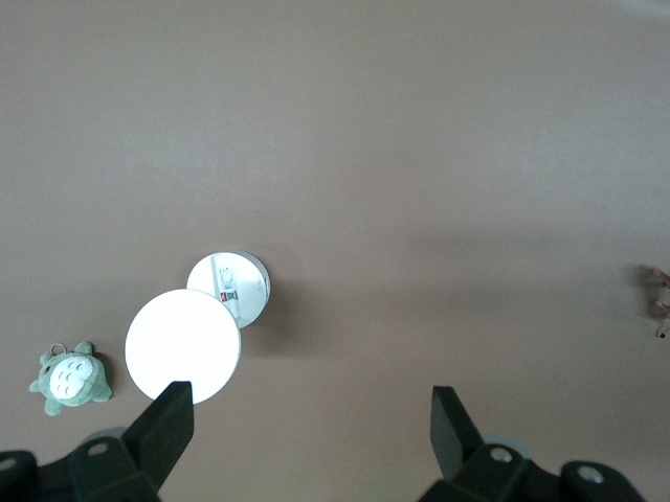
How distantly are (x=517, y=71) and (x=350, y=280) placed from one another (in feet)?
1.28

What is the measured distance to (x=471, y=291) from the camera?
62.9 cm

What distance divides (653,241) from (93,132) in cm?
86.1

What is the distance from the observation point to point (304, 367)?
65.0cm

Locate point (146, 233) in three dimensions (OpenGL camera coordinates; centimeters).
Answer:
(-29.4, 3.3, -61.9)

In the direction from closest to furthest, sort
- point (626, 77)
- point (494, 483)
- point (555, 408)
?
point (494, 483), point (626, 77), point (555, 408)

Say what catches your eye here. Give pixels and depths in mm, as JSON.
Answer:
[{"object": "white lamp stand", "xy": [199, 333], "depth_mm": 422}, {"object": "small grey-white plush", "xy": [68, 379], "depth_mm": 595}]

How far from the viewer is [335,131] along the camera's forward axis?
0.59 metres

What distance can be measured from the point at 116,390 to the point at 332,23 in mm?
661

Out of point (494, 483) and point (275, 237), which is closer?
point (494, 483)

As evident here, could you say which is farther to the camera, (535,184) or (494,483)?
(535,184)

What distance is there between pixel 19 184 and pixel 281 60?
0.44 metres

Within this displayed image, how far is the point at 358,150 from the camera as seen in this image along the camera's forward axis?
0.60m

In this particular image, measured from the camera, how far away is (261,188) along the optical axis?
607mm

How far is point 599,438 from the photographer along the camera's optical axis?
2.186ft

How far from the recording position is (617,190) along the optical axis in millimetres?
605

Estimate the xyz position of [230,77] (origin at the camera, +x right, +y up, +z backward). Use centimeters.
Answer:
(-15.5, 25.7, -58.3)

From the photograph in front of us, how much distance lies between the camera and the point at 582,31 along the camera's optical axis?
0.57 meters
